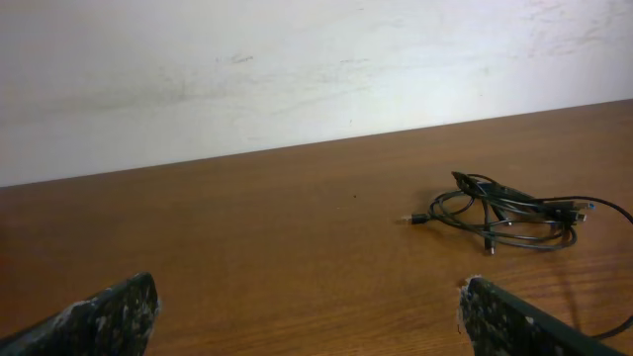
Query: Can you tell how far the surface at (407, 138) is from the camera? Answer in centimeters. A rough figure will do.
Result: 60
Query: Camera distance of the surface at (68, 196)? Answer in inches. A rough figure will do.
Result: 21
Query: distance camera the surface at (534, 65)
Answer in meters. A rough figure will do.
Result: 0.62
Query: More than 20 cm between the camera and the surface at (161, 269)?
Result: Yes
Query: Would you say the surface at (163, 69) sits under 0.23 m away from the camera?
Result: No
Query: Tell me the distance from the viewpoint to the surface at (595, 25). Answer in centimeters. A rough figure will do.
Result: 60
